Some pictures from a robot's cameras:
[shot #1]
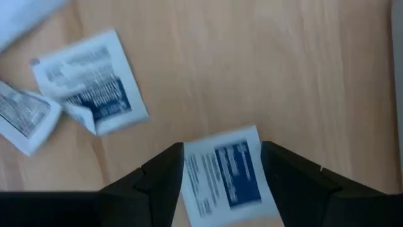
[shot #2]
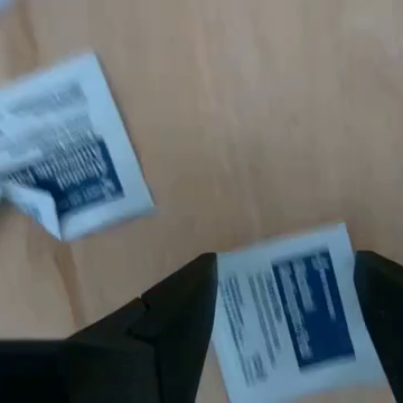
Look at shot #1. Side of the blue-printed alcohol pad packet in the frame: left.
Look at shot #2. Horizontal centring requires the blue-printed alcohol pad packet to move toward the right.
